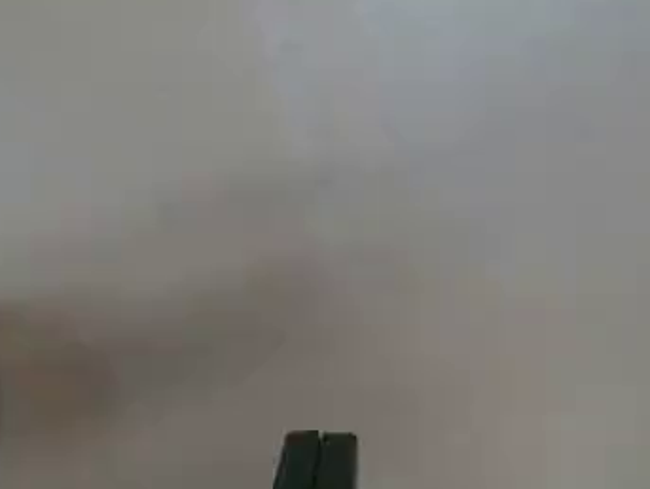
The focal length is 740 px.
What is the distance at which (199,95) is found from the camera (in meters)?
0.569

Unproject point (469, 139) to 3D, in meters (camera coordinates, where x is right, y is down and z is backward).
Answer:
(0.114, -0.083, -0.569)

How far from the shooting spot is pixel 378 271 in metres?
0.595

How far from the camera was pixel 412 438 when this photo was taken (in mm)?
624

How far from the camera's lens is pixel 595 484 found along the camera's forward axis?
62.8 cm

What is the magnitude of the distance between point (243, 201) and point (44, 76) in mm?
180

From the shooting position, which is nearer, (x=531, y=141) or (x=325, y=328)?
(x=531, y=141)

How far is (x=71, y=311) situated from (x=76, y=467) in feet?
0.446

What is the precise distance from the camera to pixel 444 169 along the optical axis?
1.887 ft

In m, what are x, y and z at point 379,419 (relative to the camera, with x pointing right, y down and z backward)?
(0.047, 0.146, -0.621)

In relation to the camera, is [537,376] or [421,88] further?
[537,376]

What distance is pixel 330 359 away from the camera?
0.611 metres

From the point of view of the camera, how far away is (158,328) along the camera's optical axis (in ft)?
2.003

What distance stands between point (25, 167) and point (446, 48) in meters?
0.342

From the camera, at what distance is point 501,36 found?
55.2 cm

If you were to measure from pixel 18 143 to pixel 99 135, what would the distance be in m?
0.064

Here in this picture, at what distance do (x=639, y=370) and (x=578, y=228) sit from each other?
0.441ft

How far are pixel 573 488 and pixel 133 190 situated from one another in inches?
17.53

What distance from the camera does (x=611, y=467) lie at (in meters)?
0.624

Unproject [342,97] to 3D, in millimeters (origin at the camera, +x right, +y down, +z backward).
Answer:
(14, -114, -566)

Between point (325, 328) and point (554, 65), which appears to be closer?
point (554, 65)
